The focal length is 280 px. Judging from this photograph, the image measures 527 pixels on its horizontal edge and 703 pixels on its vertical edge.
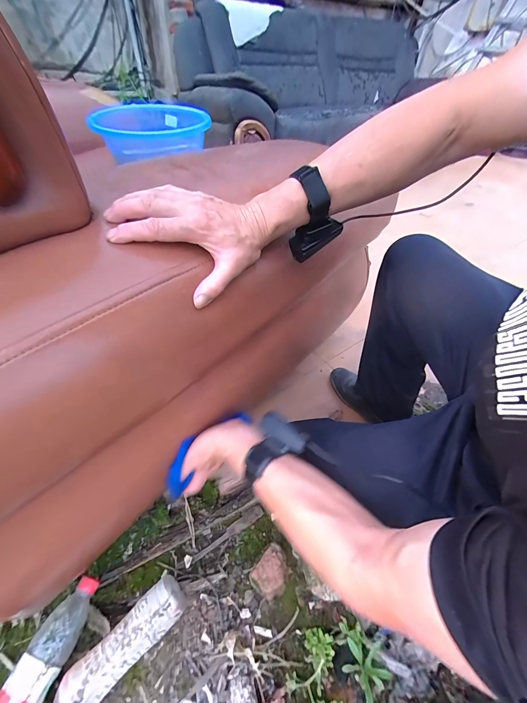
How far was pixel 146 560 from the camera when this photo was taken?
0.547 metres

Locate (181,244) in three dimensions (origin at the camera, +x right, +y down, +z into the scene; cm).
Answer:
(-8.8, -11.5, 29.5)

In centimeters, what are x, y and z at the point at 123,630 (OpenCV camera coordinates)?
(-22.4, 44.6, 44.1)

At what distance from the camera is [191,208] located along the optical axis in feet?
0.955

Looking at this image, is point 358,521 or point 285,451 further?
point 285,451

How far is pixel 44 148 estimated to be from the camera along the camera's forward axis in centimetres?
24.4

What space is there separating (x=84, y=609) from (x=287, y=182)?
743mm

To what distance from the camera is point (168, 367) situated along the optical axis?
307 millimetres

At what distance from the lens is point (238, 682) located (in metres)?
0.422

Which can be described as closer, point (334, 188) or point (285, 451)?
point (334, 188)

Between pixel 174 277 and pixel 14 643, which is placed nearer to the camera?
pixel 174 277

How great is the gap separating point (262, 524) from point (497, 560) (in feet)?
1.765

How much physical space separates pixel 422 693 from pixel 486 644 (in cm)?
48.9

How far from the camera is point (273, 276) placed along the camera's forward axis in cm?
38.8

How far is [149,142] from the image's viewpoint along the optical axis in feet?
2.552

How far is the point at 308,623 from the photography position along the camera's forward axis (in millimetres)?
492

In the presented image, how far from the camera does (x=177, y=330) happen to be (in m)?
0.298

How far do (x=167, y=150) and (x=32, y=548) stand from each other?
100.3 centimetres

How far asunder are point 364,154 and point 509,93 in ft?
0.394

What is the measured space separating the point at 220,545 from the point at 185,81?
9.277 ft

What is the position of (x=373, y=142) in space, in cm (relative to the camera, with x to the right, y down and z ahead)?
(11.7, -22.4, 29.5)

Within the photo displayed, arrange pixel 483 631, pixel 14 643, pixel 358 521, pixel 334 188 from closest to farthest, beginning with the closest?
pixel 483 631 < pixel 358 521 < pixel 334 188 < pixel 14 643

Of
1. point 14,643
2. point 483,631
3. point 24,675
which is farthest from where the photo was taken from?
point 14,643
